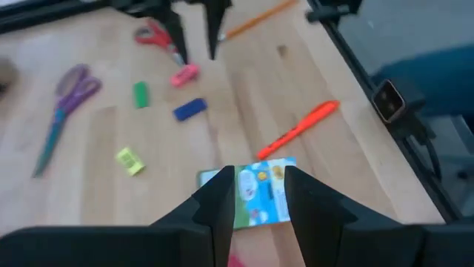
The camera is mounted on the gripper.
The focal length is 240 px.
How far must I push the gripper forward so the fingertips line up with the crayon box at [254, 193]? 132 millimeters.
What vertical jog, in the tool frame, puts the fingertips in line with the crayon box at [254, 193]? Down 95 millimeters.
